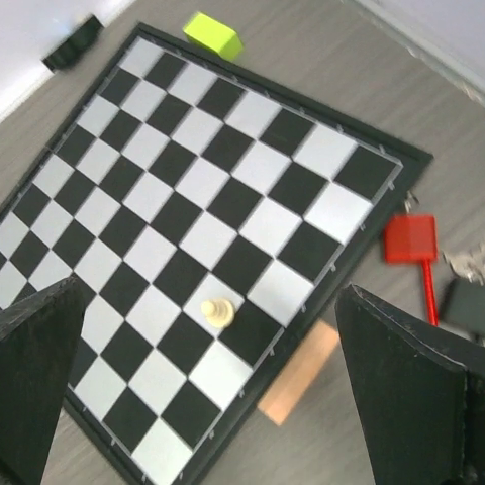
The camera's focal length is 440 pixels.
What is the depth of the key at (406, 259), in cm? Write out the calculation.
True size ≈ 3.2 cm
Edges: (385, 259), (435, 259)
Size in the image = 435 - 385 = 50 px
Depth = focal length × true size / size in the image = 440 × 3.2 / 50 = 28.2 cm
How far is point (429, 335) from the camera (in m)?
0.097
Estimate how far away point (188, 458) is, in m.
0.303
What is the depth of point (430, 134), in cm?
32.8
